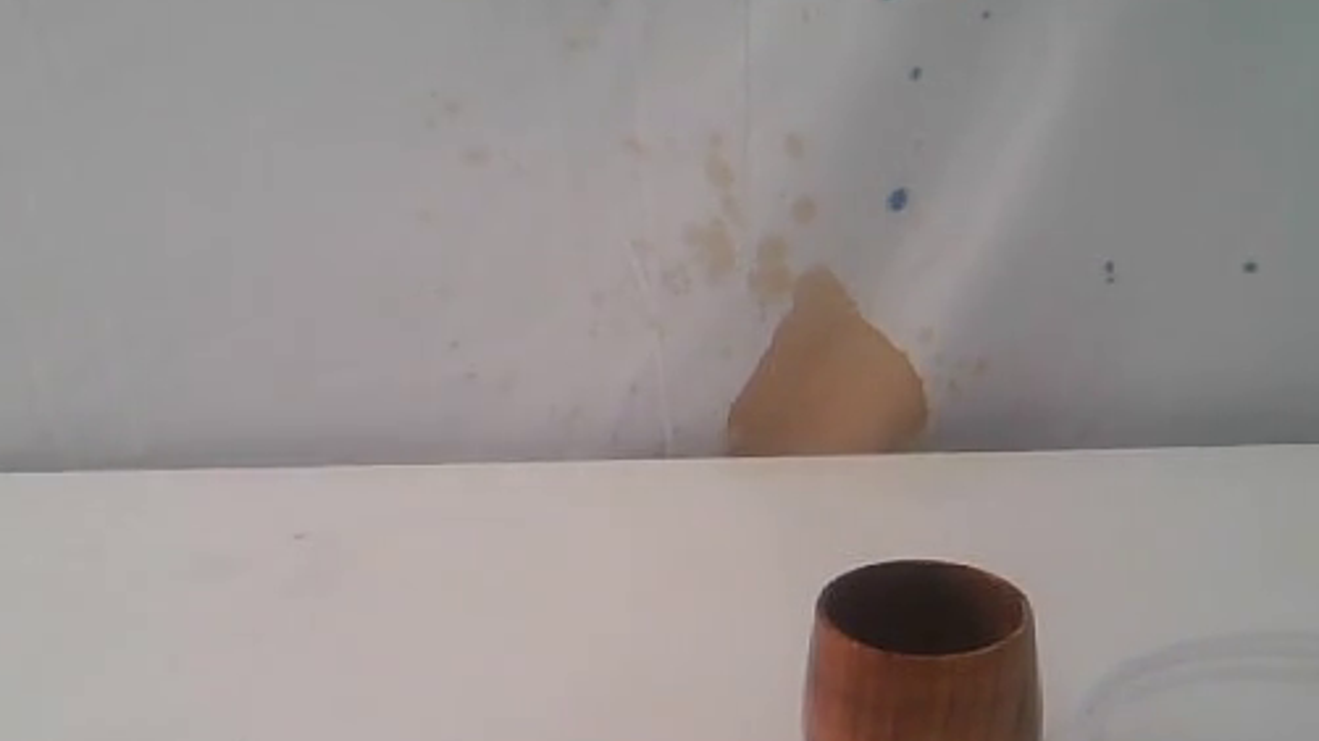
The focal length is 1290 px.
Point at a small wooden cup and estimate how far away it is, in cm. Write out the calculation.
Location: (920, 702)
Edge pixels: (805, 704), (1039, 704)
Span in pixels = 1039 - 805 = 234 px
Real span ≈ 7.3 cm
Distance from the camera = focal length · real span / span in pixels = 1290 · 7.3 / 234 = 40.2 cm
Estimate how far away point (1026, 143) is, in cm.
67.3
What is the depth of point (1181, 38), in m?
0.643
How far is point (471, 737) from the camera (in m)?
0.498
